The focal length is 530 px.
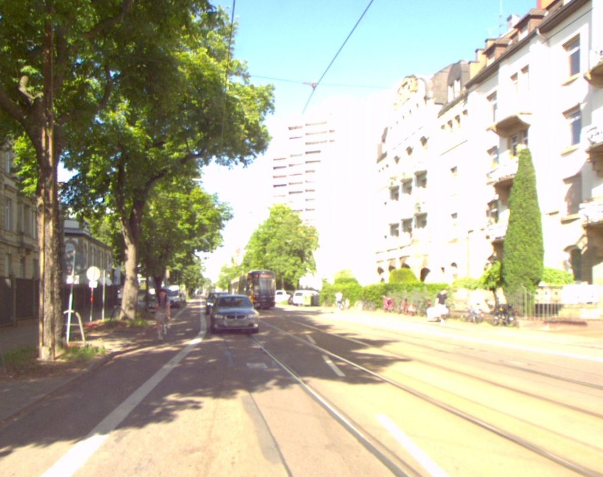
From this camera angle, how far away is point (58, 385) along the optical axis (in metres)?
8.91

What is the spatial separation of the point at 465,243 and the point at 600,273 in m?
13.5

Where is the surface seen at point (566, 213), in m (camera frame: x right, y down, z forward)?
(13.46, -1.09, 29.79)

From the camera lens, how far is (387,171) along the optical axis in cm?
5651

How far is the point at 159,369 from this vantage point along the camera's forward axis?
11.0 meters

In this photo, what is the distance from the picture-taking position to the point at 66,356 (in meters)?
10.7

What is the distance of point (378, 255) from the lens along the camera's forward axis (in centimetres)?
5184

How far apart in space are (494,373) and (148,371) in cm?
707

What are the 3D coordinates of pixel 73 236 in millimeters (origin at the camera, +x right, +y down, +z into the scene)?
(-25629, -221, 56069)

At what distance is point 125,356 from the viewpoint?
13422 mm

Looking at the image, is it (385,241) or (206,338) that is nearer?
(206,338)

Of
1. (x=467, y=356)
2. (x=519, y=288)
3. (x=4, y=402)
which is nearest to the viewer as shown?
(x=4, y=402)

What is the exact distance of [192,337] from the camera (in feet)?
60.1

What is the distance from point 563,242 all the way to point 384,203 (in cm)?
2808

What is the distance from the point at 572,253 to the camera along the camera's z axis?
29.6 meters

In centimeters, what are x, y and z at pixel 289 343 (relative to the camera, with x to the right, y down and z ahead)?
(-46, 326, 1593)

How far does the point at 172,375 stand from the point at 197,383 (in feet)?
3.73

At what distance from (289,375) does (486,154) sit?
3117cm

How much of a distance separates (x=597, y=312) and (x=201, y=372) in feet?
72.3

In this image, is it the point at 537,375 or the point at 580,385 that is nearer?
the point at 580,385

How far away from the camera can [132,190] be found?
797 inches

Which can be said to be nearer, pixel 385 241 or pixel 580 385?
pixel 580 385

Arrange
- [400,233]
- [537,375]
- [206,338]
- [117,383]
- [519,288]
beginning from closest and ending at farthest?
[117,383] → [537,375] → [206,338] → [519,288] → [400,233]
